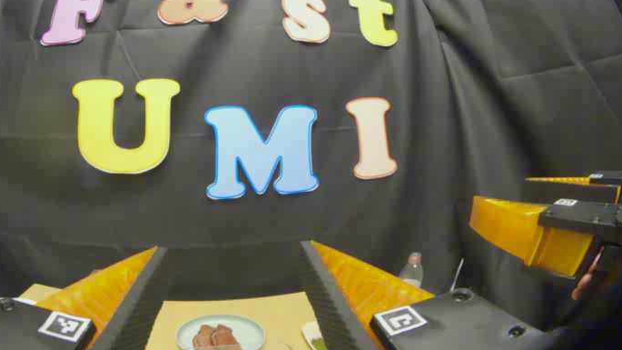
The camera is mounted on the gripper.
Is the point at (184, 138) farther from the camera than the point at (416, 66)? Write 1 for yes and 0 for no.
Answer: 0
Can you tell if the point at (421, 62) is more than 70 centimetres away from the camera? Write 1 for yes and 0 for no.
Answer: 1
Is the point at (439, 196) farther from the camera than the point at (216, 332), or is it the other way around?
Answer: The point at (439, 196).
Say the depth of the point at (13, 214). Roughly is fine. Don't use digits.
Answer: Fifty-eight centimetres.
